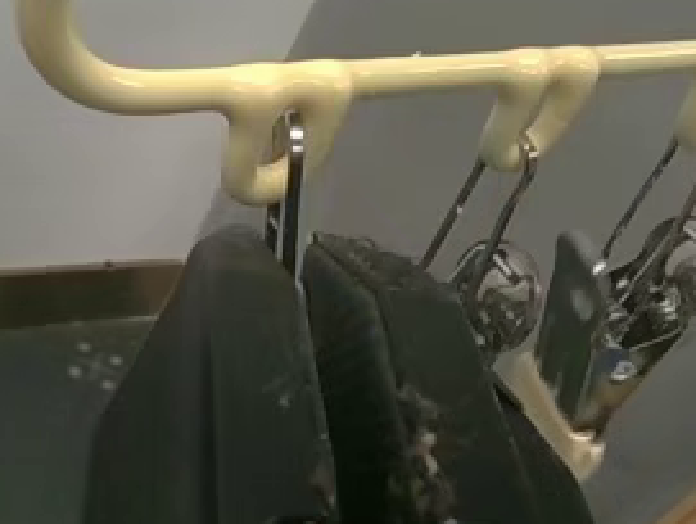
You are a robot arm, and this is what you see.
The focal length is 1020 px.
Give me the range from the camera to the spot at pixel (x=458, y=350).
0.078 m
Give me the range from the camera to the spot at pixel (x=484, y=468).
0.069 m
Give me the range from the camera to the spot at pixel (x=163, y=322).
0.080 m
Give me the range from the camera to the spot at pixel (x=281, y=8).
0.974 m
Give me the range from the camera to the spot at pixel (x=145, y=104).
0.113 m
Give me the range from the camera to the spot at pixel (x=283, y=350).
0.073 m
